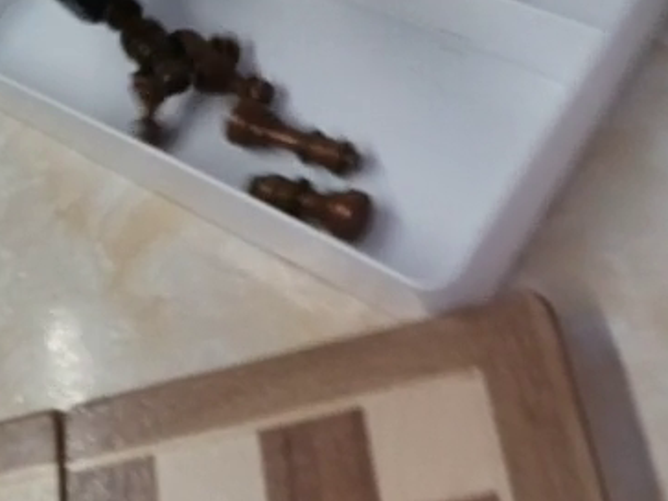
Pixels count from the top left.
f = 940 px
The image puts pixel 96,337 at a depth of 311mm.
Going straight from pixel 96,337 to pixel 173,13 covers 140mm.
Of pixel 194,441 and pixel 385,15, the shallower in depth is pixel 194,441.
